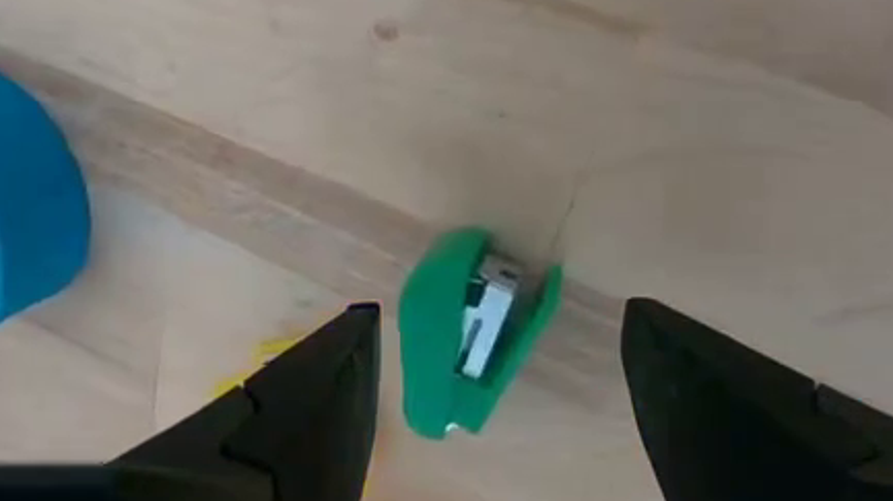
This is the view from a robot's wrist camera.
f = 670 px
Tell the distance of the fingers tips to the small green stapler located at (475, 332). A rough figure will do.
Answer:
About 0.01 meters straight-line.
